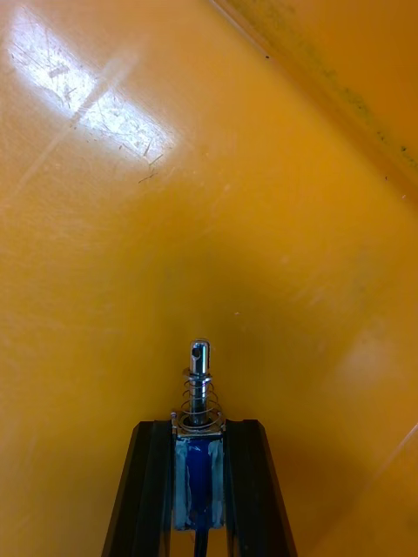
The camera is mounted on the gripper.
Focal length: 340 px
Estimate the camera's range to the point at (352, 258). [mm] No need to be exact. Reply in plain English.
The distance between the camera and the point at (352, 258) comes out to 110 mm.
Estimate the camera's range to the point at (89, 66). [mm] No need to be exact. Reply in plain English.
The distance between the camera and the point at (89, 66) comes out to 92 mm.
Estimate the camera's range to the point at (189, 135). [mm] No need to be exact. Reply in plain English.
The distance between the camera and the point at (189, 135) comes out to 98 mm.
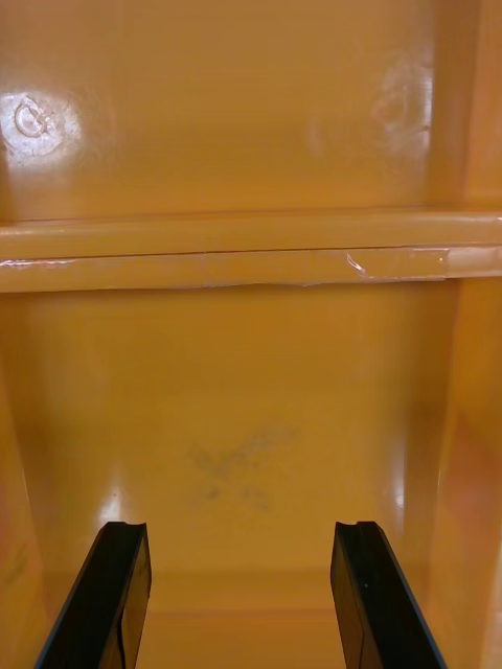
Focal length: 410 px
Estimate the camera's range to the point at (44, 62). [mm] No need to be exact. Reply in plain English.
The distance between the camera and the point at (44, 62) comes out to 228 mm.
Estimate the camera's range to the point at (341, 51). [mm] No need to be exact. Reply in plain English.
The distance between the camera and the point at (341, 51) comes out to 226 mm.
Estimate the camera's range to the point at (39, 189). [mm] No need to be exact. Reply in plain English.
The distance between the camera and the point at (39, 189) comes out to 246 mm.
